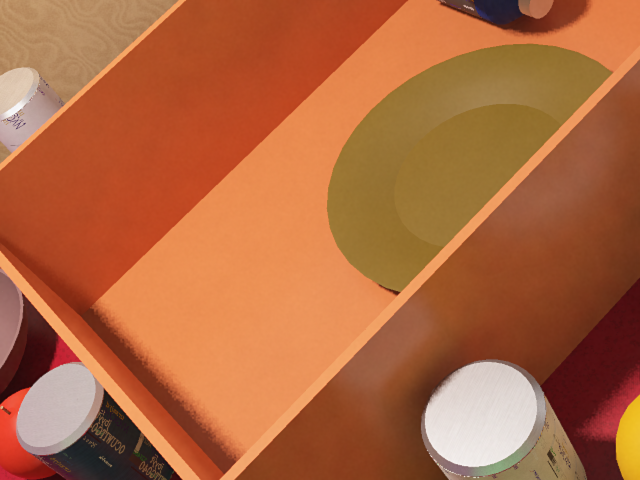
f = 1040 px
### quick q: the spot at pixel (115, 285) farther from cam than the spot at pixel (326, 475)?
A) Yes
B) No
A)

### Which is farther from the spot the photo was taken from, the spot at pixel (573, 58) or the can at pixel (496, 427)?
A) the spot at pixel (573, 58)
B) the can at pixel (496, 427)
A)

### What margin of depth does the spot at pixel (210, 236) have over the spot at pixel (314, 466)?
A) 0.12 meters
B) 0.34 meters
C) 0.57 meters
D) 0.20 meters
B)

### What depth would a depth sensor at the camera report for the spot at pixel (139, 122)?
A) 1.95 meters
B) 0.89 meters
C) 4.26 meters
B)

### What's the camera depth reading for the spot at pixel (393, 95)?
A) 1.89 meters
B) 0.92 meters
C) 0.64 meters
D) 1.32 meters
B)

### Between the spot at pixel (210, 236) and the spot at pixel (573, 58), what's the distance?
A) 0.19 meters
B) 0.63 meters
C) 0.35 meters
C)

